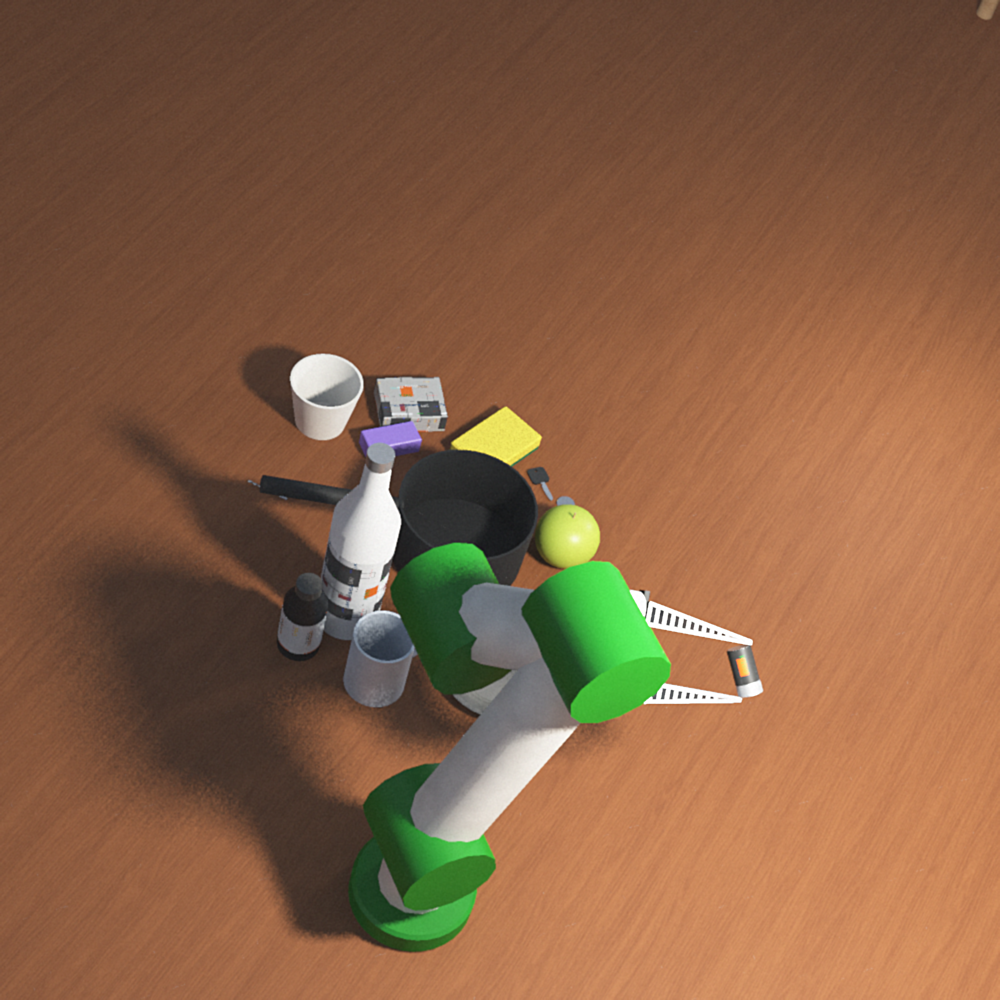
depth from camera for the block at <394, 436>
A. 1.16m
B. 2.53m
B.
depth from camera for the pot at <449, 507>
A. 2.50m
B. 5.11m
A.
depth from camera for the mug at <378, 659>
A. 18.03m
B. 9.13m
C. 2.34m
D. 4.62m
C.
